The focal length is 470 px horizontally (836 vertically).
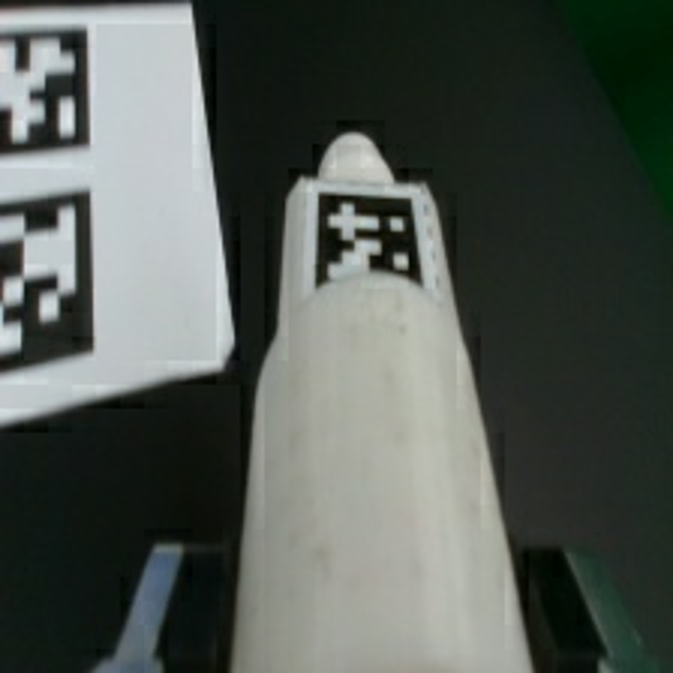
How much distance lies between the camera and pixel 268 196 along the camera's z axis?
0.693ft

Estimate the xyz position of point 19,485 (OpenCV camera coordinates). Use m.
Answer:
(-0.102, 0.027, 0.150)

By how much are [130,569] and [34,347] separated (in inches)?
2.29

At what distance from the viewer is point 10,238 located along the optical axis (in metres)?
0.18

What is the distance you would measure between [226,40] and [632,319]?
214 millimetres

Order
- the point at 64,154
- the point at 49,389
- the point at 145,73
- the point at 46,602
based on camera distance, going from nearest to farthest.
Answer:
the point at 46,602
the point at 49,389
the point at 64,154
the point at 145,73

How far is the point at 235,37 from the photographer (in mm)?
242

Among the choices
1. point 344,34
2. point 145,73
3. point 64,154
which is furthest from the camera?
point 344,34

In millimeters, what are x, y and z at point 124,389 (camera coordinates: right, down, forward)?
(-76, 11, 167)

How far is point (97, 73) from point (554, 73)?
0.827 feet

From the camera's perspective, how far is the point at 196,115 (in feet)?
0.71

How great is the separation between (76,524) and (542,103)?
26.1 cm

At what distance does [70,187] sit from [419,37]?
0.611 ft

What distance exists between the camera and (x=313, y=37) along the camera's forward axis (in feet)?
0.84

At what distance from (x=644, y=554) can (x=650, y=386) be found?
0.05m

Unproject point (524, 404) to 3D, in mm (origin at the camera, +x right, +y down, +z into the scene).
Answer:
(78, 17, 202)

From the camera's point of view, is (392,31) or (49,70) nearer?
(49,70)

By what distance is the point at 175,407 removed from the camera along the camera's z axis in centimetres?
16.9

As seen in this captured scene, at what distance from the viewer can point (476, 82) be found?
10.71 inches

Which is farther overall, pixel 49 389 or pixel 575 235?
pixel 575 235

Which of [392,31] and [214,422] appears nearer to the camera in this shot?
[214,422]

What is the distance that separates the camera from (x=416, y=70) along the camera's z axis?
264mm

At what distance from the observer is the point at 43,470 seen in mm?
153
